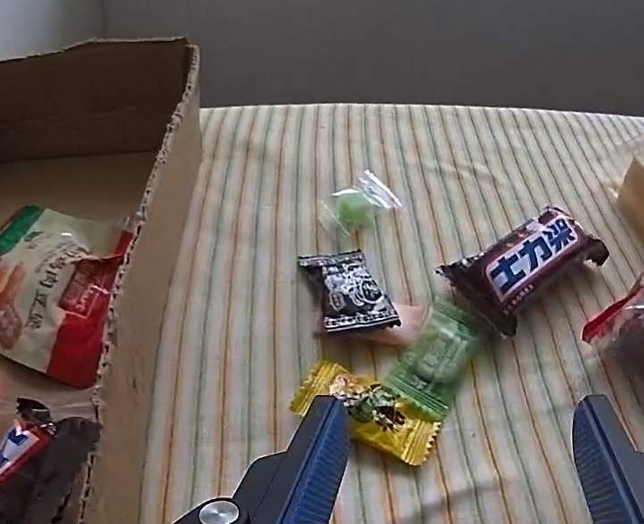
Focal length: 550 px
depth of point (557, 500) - 157 millimetres
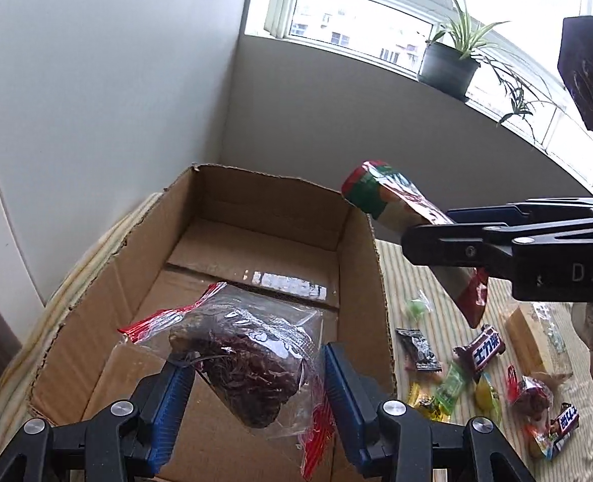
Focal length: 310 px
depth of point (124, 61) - 209 millimetres
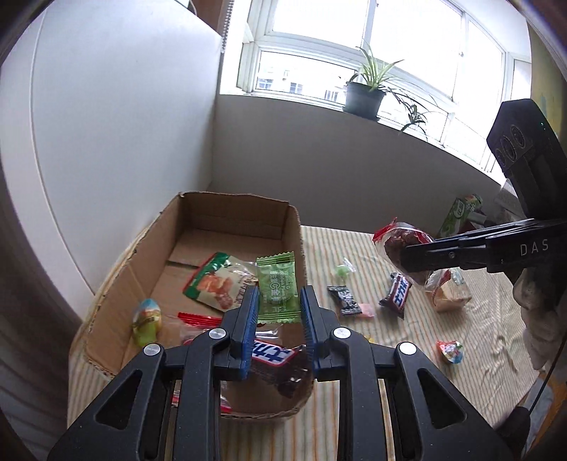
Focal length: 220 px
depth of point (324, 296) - 258 millimetres
